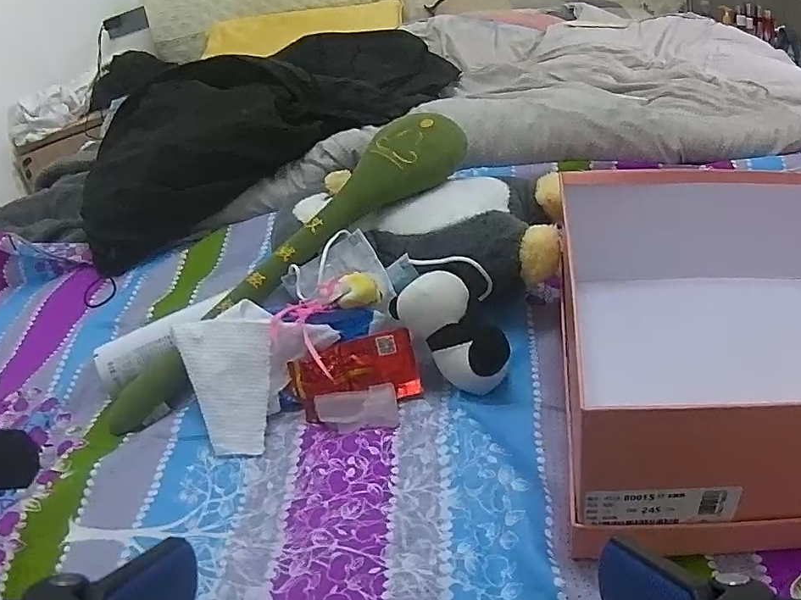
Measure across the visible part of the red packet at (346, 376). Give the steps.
True size ≈ 10.2 cm
Endpoints: (293, 389), (415, 360)
Size in pixels = √((415 − 293)² + (389 − 360)²) = 125 px
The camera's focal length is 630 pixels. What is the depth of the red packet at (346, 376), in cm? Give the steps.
Depth = focal length × true size ÷ size in pixels = 630 × 10.2 ÷ 125 = 51.4 cm
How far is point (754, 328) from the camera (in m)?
0.511
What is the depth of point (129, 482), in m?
0.482
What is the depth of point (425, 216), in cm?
56.9
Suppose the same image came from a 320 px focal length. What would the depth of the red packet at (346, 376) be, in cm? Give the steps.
Depth = focal length × true size ÷ size in pixels = 320 × 10.2 ÷ 125 = 26.1 cm
